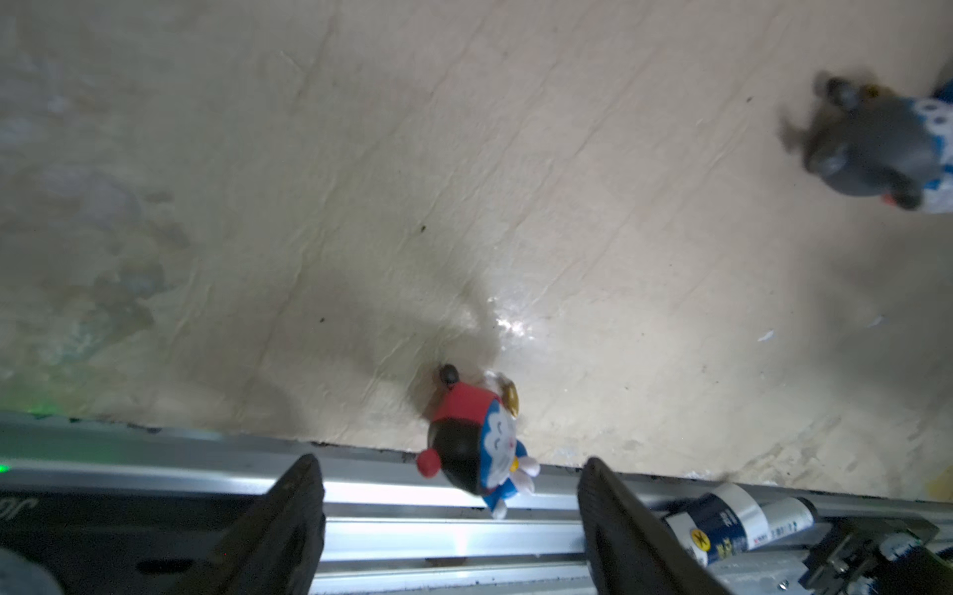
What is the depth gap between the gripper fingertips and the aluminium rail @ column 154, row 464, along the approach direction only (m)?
0.006 metres

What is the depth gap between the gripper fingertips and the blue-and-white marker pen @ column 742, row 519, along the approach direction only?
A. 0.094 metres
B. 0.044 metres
B

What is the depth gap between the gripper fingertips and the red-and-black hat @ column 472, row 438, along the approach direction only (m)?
0.007 metres

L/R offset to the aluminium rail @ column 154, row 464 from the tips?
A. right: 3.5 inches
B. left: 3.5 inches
B

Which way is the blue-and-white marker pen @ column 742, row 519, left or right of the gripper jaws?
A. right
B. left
A

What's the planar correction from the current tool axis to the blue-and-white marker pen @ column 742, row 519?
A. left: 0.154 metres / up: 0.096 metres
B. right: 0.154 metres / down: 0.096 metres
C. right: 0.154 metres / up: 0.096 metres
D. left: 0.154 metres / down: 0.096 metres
B

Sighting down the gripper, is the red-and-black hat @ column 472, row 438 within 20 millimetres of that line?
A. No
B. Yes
B

